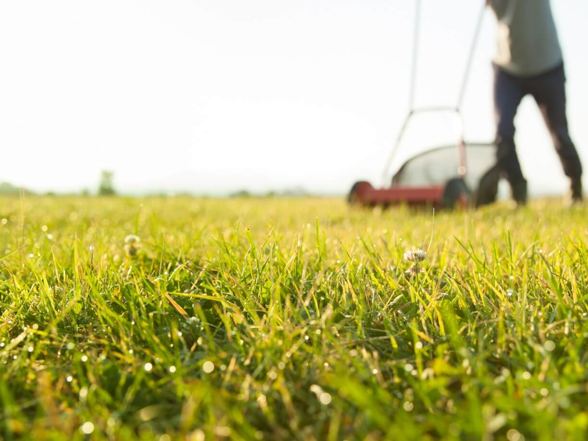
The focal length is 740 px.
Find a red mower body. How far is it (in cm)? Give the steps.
Location: (436, 179)
Opposite edges: (347, 199), (492, 167)
Apparent size = √((492 - 347)² + (199 - 167)²) = 148 px
True size ≈ 100.1 cm
Depth = focal length × true size / apparent size = 740 × 100.1 / 148 = 500.5 cm
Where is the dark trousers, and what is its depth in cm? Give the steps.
Location: (550, 112)
Opposite edges: (521, 77), (570, 178)
Apparent size = √((570 - 521)² + (178 - 77)²) = 112 px
True size ≈ 74.0 cm
Depth = focal length × true size / apparent size = 740 × 74.0 / 112 = 488.9 cm
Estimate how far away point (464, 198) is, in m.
4.680
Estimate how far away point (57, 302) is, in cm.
203.2
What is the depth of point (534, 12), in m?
4.574
